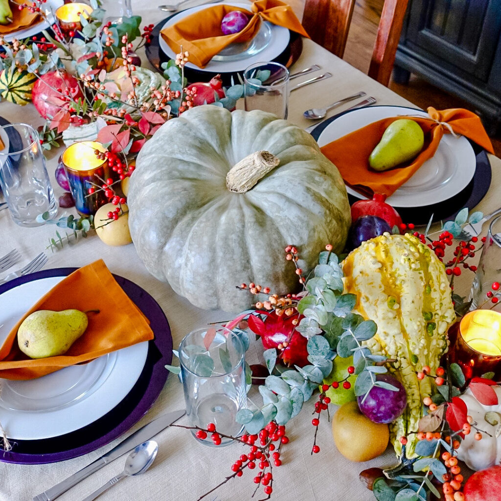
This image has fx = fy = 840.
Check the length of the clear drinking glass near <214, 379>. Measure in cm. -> about 13.5 cm
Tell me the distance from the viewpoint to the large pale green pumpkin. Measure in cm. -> about 103.3 cm
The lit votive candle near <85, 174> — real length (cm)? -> about 10.4 cm
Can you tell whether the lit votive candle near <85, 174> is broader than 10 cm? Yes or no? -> no
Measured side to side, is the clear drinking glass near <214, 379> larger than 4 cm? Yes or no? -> yes
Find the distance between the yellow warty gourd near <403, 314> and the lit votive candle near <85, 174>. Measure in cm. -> about 48.8 cm
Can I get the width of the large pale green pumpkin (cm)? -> about 27.6 cm
